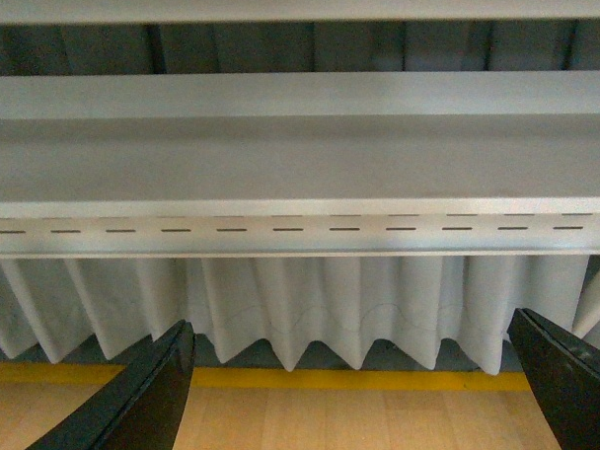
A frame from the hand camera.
measured depth of pixel <534, 304>: 29 inches
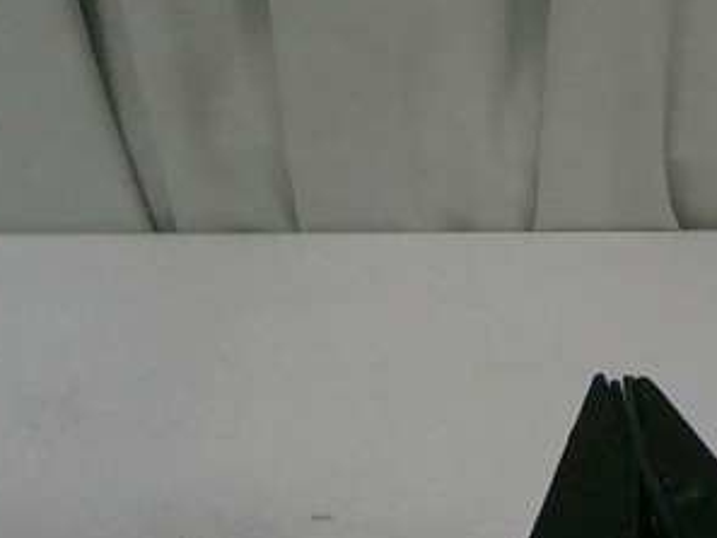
measured depth of pixel <556, 498>: 3 inches
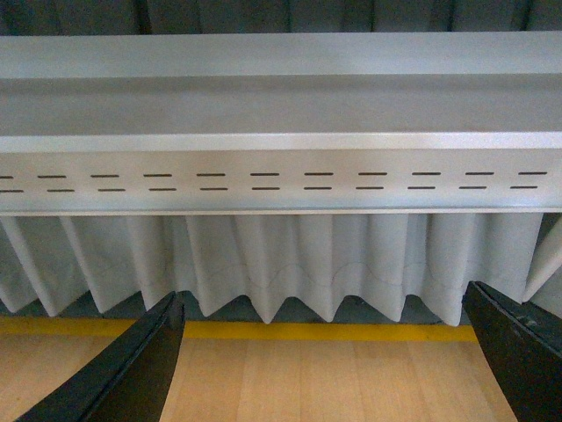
measured depth of pixel <543, 365>: 3 inches
